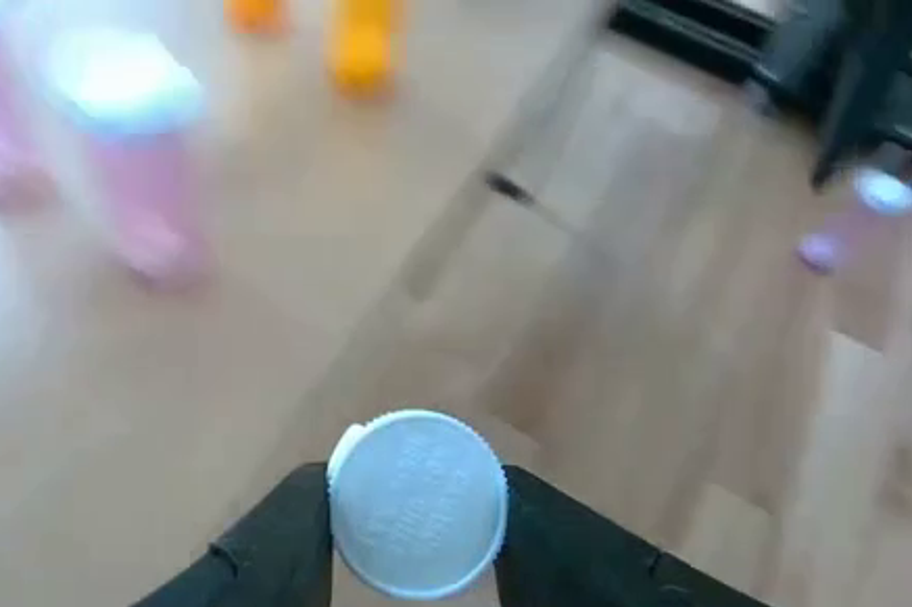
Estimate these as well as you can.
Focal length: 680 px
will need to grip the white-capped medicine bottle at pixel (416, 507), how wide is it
The breadth of the white-capped medicine bottle at pixel (416, 507) is about 1.0 in.
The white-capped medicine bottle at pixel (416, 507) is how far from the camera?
The range from the camera to the white-capped medicine bottle at pixel (416, 507) is 3.6 in.
